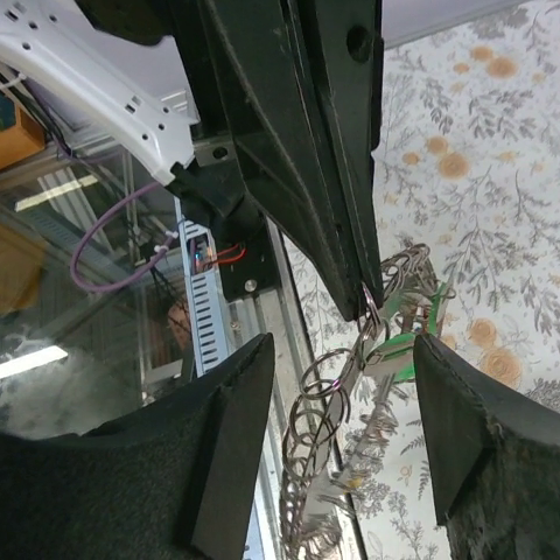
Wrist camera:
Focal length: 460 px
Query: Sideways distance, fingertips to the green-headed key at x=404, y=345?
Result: Right: 2.0 cm
